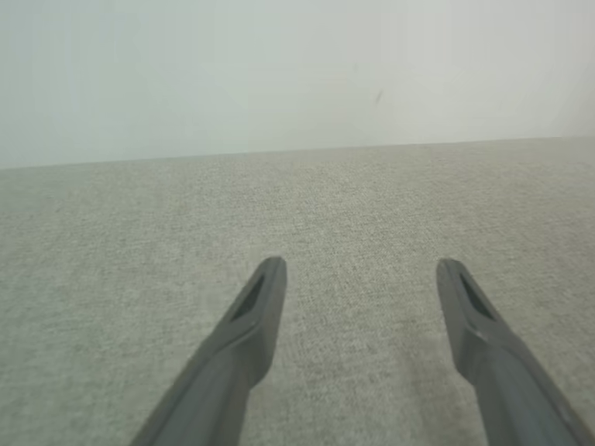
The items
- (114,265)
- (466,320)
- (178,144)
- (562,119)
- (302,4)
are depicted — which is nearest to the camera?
(466,320)

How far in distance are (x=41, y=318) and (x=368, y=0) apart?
428 millimetres

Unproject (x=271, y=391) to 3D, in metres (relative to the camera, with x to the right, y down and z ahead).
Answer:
(-0.007, 0.045, 0.102)

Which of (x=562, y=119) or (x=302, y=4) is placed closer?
(x=302, y=4)

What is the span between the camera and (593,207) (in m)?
0.185

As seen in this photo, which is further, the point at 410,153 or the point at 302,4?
the point at 302,4

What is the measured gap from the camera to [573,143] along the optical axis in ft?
0.938

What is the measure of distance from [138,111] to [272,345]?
40.5 cm

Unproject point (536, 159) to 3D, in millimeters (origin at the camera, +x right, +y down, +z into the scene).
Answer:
(172, -46, 254)

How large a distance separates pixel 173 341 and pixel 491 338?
9.1cm

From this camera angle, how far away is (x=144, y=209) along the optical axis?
19.5 cm

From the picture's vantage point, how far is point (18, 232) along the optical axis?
0.180 m

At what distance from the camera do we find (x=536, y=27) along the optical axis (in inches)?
18.17

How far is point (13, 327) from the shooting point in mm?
128

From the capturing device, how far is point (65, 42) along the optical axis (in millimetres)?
387

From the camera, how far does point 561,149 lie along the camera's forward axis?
272mm

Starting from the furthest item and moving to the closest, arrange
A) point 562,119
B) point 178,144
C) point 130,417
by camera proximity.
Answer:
point 562,119 → point 178,144 → point 130,417

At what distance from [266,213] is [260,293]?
0.096 metres

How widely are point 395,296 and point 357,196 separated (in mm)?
82

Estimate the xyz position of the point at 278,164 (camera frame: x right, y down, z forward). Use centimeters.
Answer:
(-1.2, -3.9, 25.7)

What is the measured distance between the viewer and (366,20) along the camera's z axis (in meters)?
0.423

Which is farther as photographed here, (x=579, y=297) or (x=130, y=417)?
(x=579, y=297)
